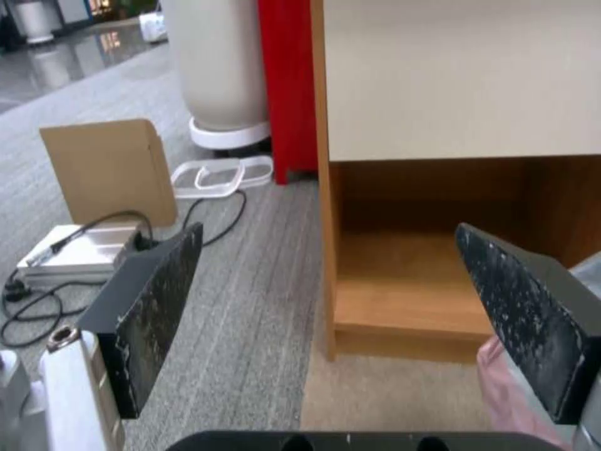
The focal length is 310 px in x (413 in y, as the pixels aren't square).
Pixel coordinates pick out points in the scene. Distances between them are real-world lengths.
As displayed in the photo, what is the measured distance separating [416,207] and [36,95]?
277.1 centimetres

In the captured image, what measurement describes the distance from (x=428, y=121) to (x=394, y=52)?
0.217ft

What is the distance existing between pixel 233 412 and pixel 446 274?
1.267ft

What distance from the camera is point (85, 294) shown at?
67.3cm

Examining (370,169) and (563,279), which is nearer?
(563,279)

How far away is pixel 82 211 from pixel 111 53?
319.3cm

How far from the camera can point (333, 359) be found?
0.506 meters

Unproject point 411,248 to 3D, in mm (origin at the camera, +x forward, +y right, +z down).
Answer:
(576, 208, 33)

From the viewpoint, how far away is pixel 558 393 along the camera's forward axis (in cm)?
7.8

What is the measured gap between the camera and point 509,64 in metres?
0.288

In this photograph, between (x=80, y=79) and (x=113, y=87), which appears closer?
(x=113, y=87)

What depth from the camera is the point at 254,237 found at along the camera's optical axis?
0.768 metres

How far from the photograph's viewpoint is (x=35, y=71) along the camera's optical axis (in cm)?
293.8

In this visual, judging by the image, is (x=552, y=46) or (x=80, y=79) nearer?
(x=552, y=46)

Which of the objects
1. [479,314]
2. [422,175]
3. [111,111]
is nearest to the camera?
[479,314]

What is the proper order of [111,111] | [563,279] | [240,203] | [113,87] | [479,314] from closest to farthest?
[563,279] → [479,314] → [240,203] → [111,111] → [113,87]

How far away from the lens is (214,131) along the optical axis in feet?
3.352

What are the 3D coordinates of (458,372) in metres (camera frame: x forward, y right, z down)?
(0.471, 0.244, 0.170)

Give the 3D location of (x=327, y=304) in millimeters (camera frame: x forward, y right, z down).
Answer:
(459, 39, 88)

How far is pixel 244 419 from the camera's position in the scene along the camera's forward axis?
45.3 cm

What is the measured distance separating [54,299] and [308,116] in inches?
27.16

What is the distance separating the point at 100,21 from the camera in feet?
17.686

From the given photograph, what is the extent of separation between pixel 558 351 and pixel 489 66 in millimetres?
281
